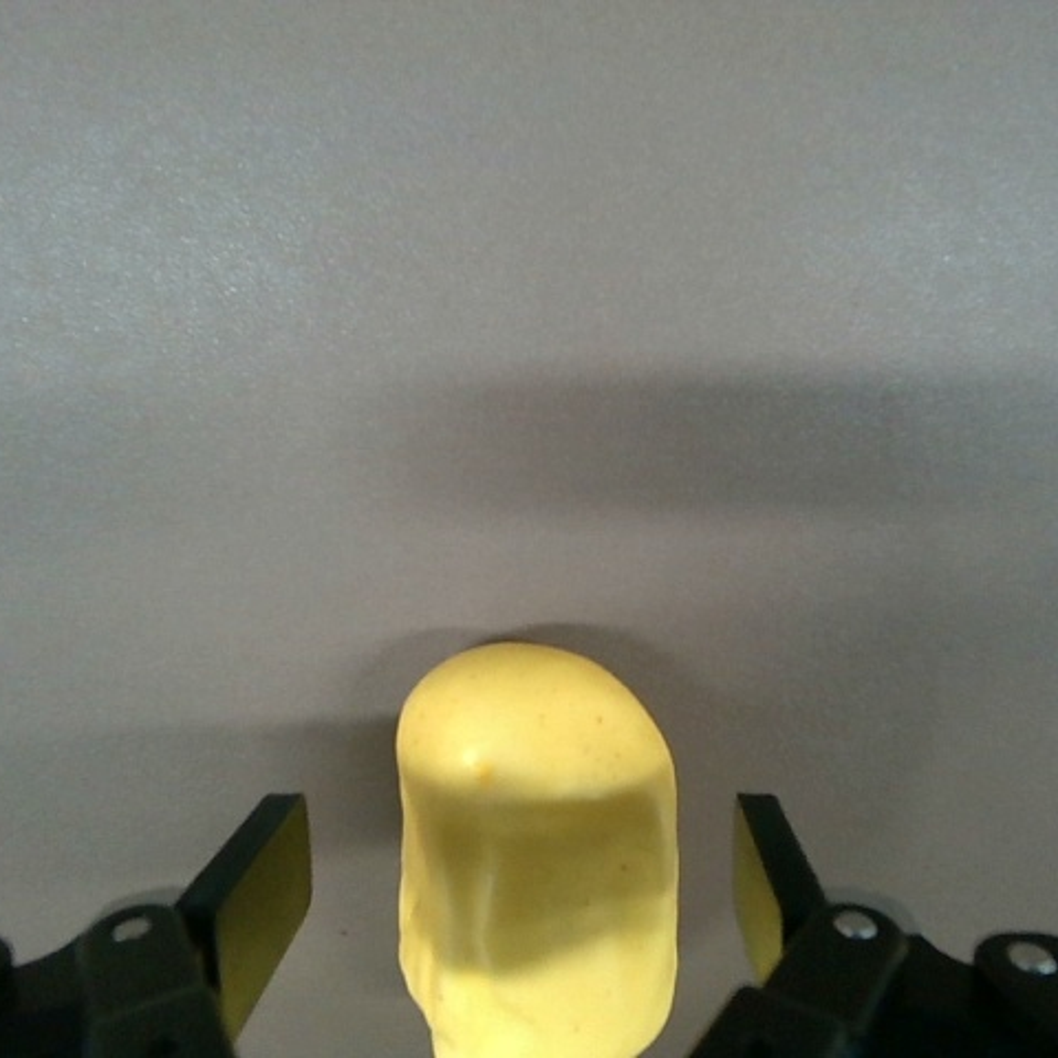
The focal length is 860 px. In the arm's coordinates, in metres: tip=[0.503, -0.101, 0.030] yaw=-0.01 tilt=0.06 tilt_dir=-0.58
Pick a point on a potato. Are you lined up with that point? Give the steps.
Potato: pixel (534, 847)
Spot straight below the gripper: (521, 861)
Offset right in the picture ≈ 0.003 m
Offset up in the picture ≈ 0.009 m
Picture right, in the arm's axes = (cos(yaw), sin(yaw)) = (cos(-0.01), sin(-0.01)) = (1.000, -0.010)
Picture up, in the arm's axes = (-sin(yaw), cos(yaw)) = (0.010, 1.000)
Move = offset right × picture right + offset up × picture up = 0.003 × (1.000, -0.010) + 0.009 × (0.010, 1.000) = (0.003, 0.009) m
Goal = tip + move = (0.503, -0.101) + (0.003, 0.009) = (0.506, -0.092) m
Length of the move = √(0.003² + 0.009²) = 0.009 m
Lined up (within 0.02 m)? 0.009 < 0.02, so yes
